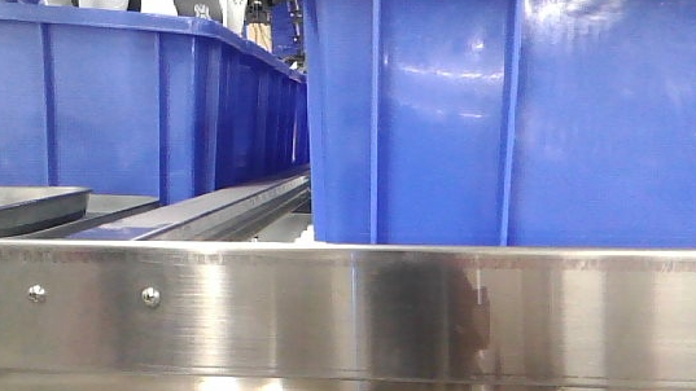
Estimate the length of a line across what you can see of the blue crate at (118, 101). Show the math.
Actual size ≈ 14.9 cm
Opposite edges: (110, 192), (126, 13)
Apparent size = √((126 - 110)² + (192 - 13)²) = 180 px
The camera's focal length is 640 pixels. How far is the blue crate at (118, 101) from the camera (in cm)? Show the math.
Depth = focal length · actual size / apparent size = 640 · 14.9 / 180 = 53.0 cm
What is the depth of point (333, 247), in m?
0.304
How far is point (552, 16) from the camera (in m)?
0.296
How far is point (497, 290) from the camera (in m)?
0.304
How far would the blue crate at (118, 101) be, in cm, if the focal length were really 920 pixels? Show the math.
Depth = focal length · actual size / apparent size = 920 · 14.9 / 180 = 76.2 cm
